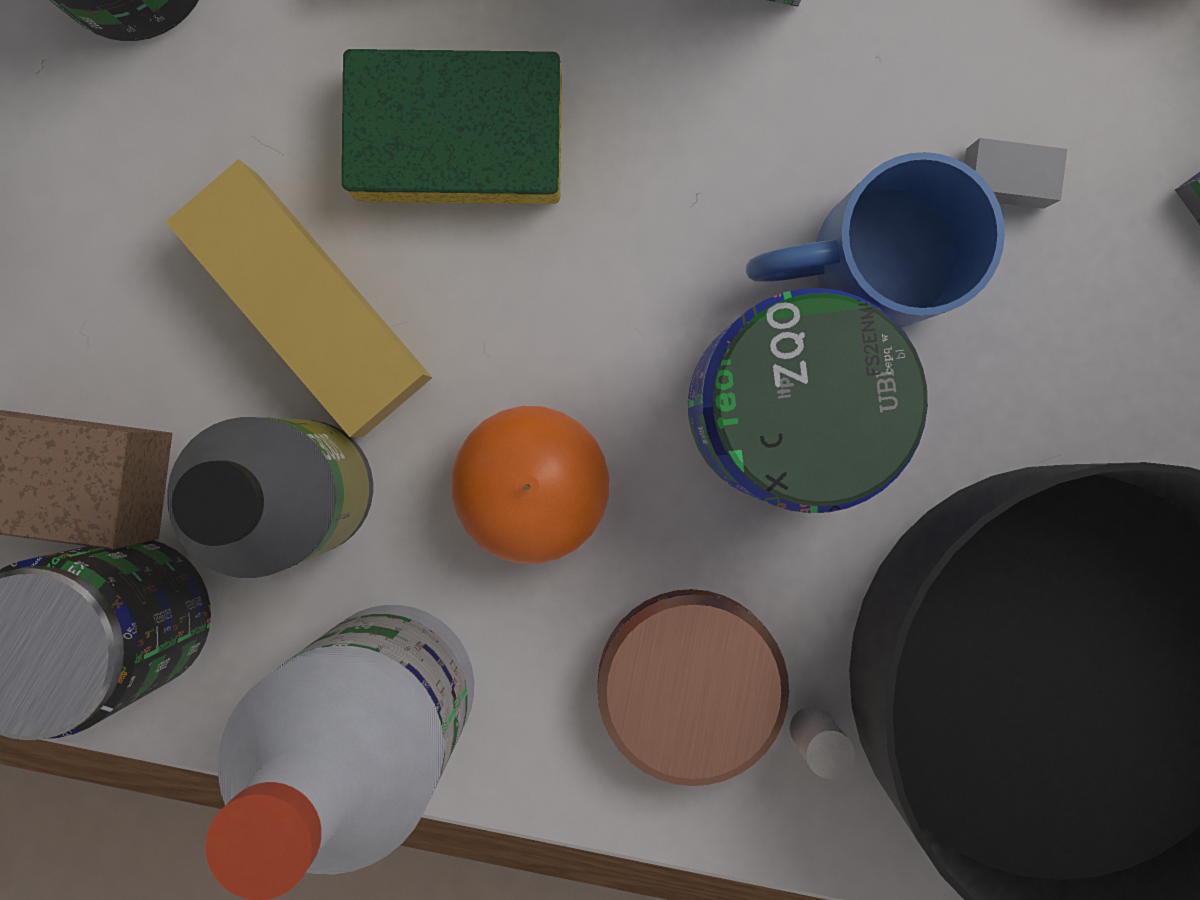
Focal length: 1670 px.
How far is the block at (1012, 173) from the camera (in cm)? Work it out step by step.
True span ≈ 2.6 cm
Edge pixels: (1009, 203), (1017, 143)
Span in pixels = √((1017 - 1009)² + (203 - 143)²) = 61 px
Distance = focal length × true span / span in pixels = 1670 × 2.6 / 61 = 71.2 cm
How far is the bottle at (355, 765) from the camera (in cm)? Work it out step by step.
True span ≈ 7.4 cm
Edge pixels: (236, 706), (428, 802)
Span in pixels = √((428 - 236)² + (802 - 706)²) = 215 px
Distance = focal length × true span / span in pixels = 1670 × 7.4 / 215 = 57.5 cm
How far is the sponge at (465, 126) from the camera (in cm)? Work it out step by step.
True span ≈ 9.5 cm
Edge pixels: (342, 125), (560, 127)
Span in pixels = √((560 - 342)² + (127 - 125)²) = 218 px
Distance = focal length × true span / span in pixels = 1670 × 9.5 / 218 = 72.8 cm
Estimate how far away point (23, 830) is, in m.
1.23
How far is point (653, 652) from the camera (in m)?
0.74
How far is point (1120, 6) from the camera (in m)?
0.77
